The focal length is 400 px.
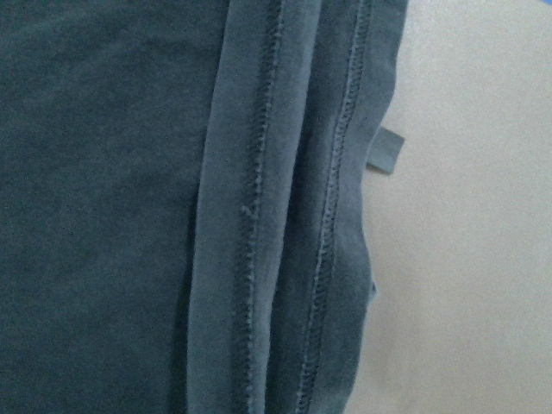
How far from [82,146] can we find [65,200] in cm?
2.0

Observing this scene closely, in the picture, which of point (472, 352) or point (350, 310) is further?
point (472, 352)

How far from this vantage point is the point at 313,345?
5.65 inches

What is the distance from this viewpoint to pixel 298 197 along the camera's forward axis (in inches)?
5.82

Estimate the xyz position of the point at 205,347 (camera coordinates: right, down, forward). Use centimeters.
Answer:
(-2.5, 5.0, 14.0)

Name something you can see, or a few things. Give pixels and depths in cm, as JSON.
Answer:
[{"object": "stacked hems", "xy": [285, 216], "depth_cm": 14.6}]

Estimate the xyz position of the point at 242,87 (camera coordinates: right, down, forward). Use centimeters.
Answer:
(-1.2, -4.2, 14.2)

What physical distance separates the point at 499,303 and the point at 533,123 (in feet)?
0.270

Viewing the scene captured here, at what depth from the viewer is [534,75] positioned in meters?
0.180

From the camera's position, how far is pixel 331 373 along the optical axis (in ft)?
0.478

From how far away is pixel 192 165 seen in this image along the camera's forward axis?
0.483ft

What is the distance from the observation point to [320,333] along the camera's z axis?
14.4 cm

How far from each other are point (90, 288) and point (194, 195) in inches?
1.92

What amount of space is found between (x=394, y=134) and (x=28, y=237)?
14.4cm

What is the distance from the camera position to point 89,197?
5.58 inches

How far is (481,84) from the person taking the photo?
0.575ft
